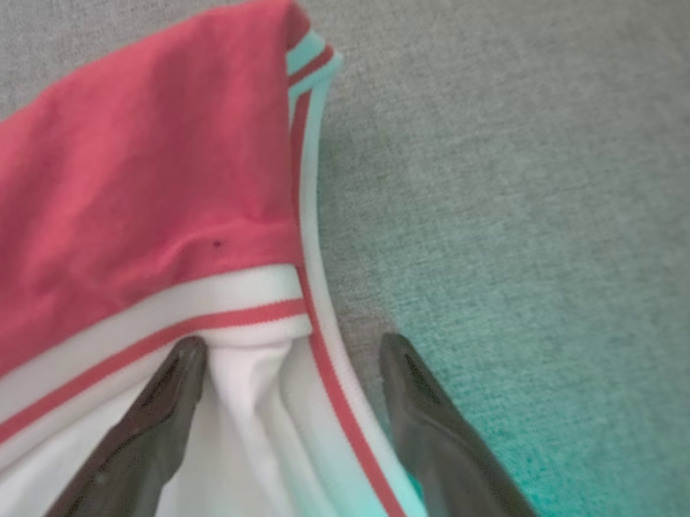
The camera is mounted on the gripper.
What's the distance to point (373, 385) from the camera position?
Roughly 97 mm

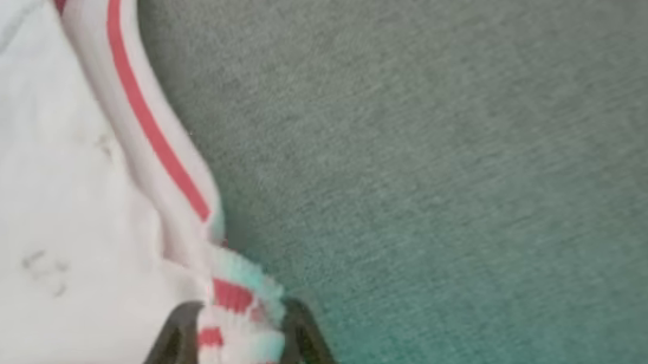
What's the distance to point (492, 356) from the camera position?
Roughly 117 mm

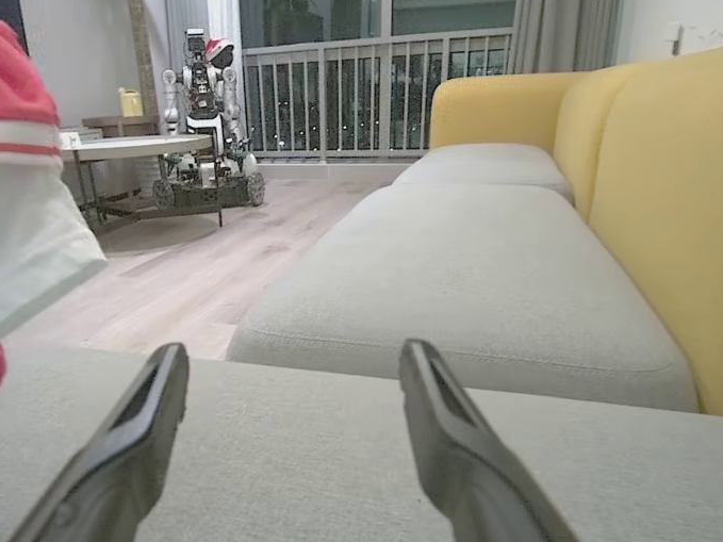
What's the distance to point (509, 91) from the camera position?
Roughly 2772 mm

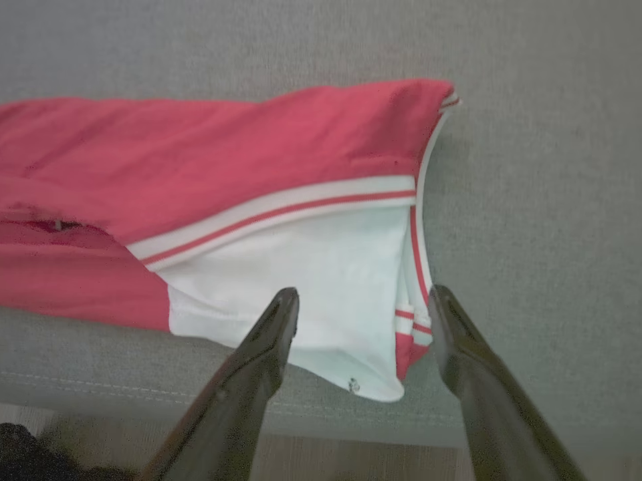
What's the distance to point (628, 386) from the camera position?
Roughly 169 mm

